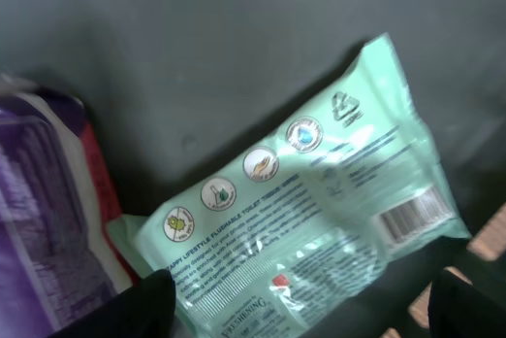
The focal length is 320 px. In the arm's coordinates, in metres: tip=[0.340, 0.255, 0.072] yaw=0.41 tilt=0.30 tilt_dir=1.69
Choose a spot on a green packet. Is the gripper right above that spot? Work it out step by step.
Green packet: at (283, 233)
Where the gripper would land: (288, 252)
Error right in the image ~ -0.002 m
Error up in the image ~ 0.006 m
Image right, in the arm's axes = (cos(yaw), sin(yaw)) = (cos(0.41), sin(0.41)) = (0.917, 0.399)
Image up, in the arm's axes = (-sin(yaw), cos(yaw)) = (-0.399, 0.917)
Move = error right * image right + error up * image up = -0.002 * (0.917, 0.399) + 0.006 * (-0.399, 0.917) = (-0.004, 0.005) m
Target = tip + move = (0.340, 0.255) + (-0.004, 0.005) = (0.336, 0.260) m
Length of the move = sqrt((-0.004)**2 + 0.005**2) = 0.006 m
Lined up (within 0.02 m)? 0.006 < 0.02, so yes
